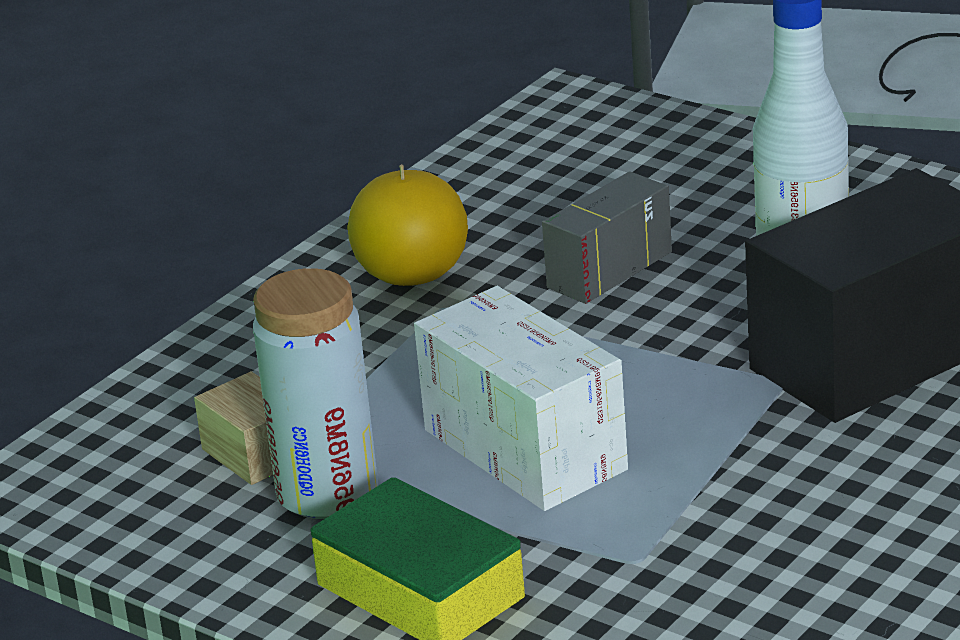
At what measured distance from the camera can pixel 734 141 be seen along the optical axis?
2119 mm

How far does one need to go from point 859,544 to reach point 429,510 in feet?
0.822

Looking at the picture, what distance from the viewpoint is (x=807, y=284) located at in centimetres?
175.9

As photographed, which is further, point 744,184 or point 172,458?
point 744,184

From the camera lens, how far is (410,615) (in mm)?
1625

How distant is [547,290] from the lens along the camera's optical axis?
76.98 inches

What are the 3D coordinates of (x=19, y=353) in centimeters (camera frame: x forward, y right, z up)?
(342.7, -54.7, -4.0)

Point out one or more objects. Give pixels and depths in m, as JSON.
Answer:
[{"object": "block", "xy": [236, 427], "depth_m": 1.761}, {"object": "sponge", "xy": [418, 562], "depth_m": 1.626}]

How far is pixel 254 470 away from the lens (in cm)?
177.2

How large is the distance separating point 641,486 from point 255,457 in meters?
0.237

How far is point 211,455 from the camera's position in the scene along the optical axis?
180.6cm

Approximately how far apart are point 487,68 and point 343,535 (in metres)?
2.383

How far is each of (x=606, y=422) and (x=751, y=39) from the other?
1745 mm

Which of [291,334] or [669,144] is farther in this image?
[669,144]

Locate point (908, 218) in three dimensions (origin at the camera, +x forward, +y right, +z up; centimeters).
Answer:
(180.7, 26.8, 6.4)

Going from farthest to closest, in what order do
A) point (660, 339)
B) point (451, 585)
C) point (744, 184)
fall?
point (744, 184) > point (660, 339) > point (451, 585)

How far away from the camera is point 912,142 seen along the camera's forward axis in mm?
3707

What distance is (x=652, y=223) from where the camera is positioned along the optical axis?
77.15 inches
